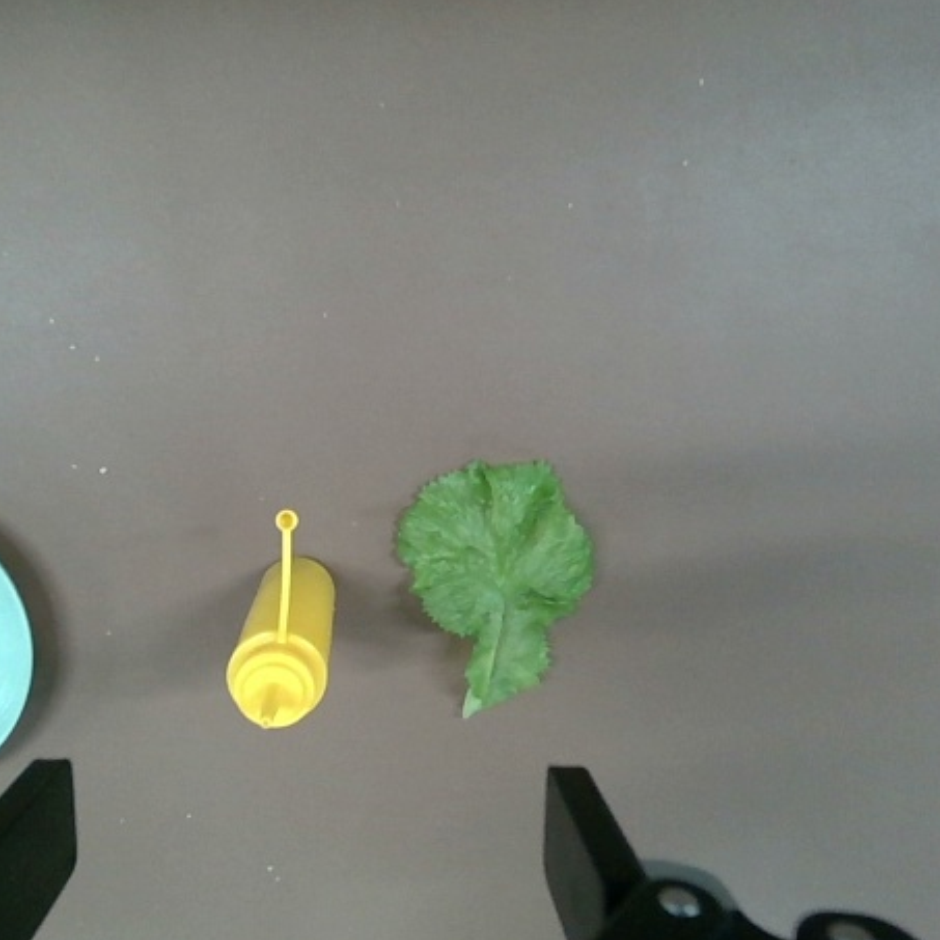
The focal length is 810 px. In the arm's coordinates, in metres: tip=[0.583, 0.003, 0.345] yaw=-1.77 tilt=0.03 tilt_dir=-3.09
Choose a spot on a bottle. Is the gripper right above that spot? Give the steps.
Bottle: pixel (279, 658)
Where the gripper would land: (343, 502)
Offset right in the image ≈ -0.028 m
Offset up in the image ≈ -0.048 m
Image right, in the arm's axes = (cos(yaw), sin(yaw)) = (cos(-1.77), sin(-1.77)) = (-0.198, -0.980)
Image up, in the arm's axes = (-sin(yaw), cos(yaw)) = (0.980, -0.198)
Move = offset right × image right + offset up × image up = -0.028 × (-0.198, -0.980) + (-0.048) × (0.980, -0.198) = (-0.041, 0.037) m
Goal = tip + move = (0.583, 0.003) + (-0.041, 0.037) = (0.542, 0.040) m
Length of the move = √((-0.041)² + 0.037²) = 0.055 m
Lined up (within 0.02 m)? 0.055 ≥ 0.02, so no
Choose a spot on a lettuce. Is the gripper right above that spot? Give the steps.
Lettuce: pixel (501, 567)
Where the gripper would land: (343, 502)
Offset right in the image ≈ 0.098 m
Offset up in the image ≈ -0.041 m
Image right, in the arm's axes = (cos(yaw), sin(yaw)) = (cos(-1.77), sin(-1.77)) = (-0.198, -0.980)
Image up, in the arm's axes = (-sin(yaw), cos(yaw)) = (0.980, -0.198)
Move = offset right × image right + offset up × image up = 0.098 × (-0.198, -0.980) + (-0.041) × (0.980, -0.198) = (-0.060, -0.088) m
Goal = tip + move = (0.583, 0.003) + (-0.060, -0.088) = (0.523, -0.085) m
Length of the move = √((-0.060)² + (-0.088)²) = 0.107 m
Lined up (within 0.02 m)? 0.107 ≥ 0.02, so no
